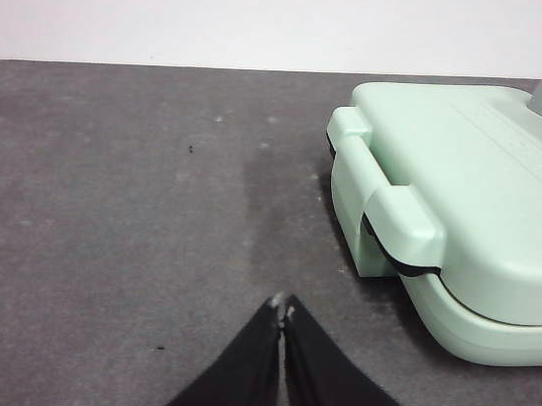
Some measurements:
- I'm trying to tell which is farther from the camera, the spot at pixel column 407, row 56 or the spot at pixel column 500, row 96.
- the spot at pixel column 407, row 56
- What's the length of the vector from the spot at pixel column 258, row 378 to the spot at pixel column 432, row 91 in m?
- around 0.348 m
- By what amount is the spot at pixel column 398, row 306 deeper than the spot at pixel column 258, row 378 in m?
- around 0.204 m
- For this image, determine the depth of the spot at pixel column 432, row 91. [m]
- around 0.375 m
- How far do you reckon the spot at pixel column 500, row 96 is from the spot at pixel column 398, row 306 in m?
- around 0.212 m
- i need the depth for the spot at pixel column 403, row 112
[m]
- around 0.333 m
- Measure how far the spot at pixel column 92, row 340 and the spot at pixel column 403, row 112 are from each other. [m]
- around 0.257 m
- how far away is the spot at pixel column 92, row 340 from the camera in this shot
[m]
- around 0.252 m
